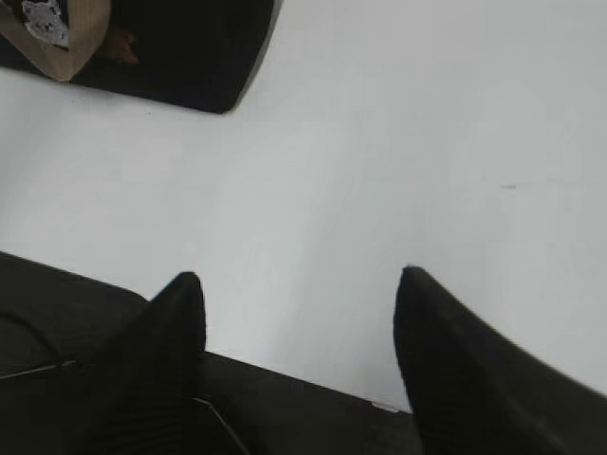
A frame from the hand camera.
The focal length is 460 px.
Need depth of the spot at (190, 57) from the camera. Measure in inches. Roughly is fine. Reply in plain English.
I'd say 14 inches.
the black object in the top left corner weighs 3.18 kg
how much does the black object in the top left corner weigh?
it weighs 3.18 kg.
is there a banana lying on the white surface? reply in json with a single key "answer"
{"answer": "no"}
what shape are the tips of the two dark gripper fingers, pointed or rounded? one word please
rounded
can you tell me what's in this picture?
a mostly bare white surface seen from above, with two dark gripper fingers at the bottom and a black object with a tan, angular piece in the top left corner.
